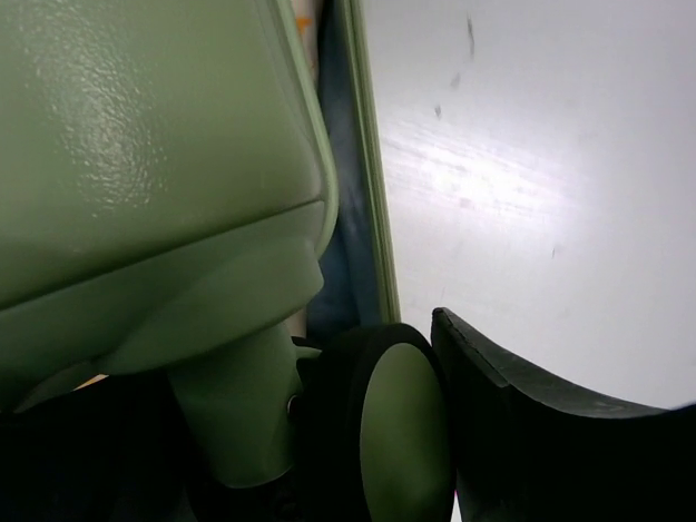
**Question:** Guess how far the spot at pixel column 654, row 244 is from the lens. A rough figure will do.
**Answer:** ~28 cm

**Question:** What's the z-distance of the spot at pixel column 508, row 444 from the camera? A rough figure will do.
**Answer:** ~7 cm

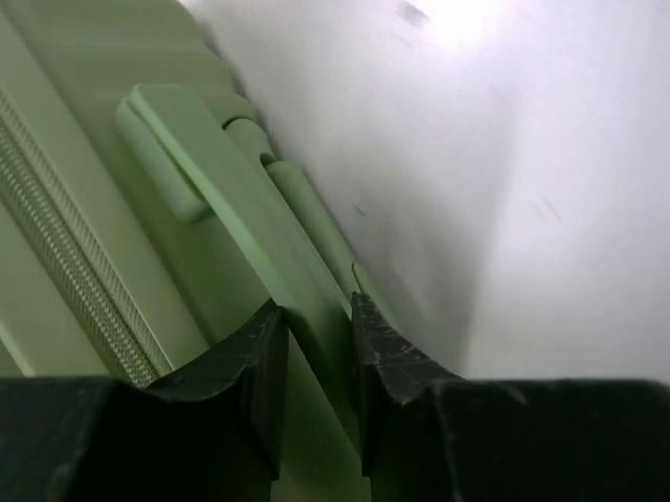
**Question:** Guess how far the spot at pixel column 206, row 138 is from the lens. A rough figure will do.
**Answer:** ~14 cm

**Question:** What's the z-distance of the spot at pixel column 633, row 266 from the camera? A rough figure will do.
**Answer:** ~14 cm

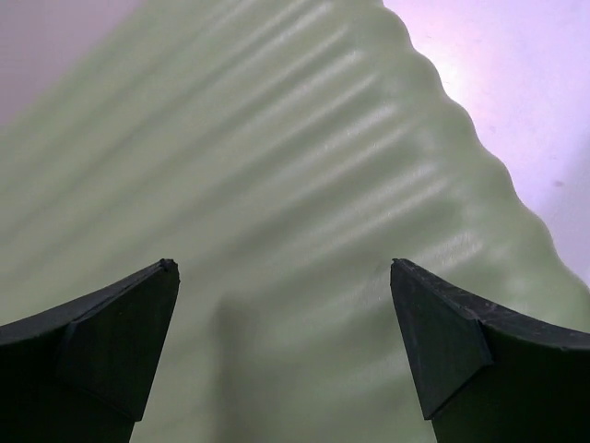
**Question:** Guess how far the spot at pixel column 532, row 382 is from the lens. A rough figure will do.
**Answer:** ~6 cm

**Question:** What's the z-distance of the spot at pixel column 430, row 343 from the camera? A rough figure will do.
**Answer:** ~11 cm

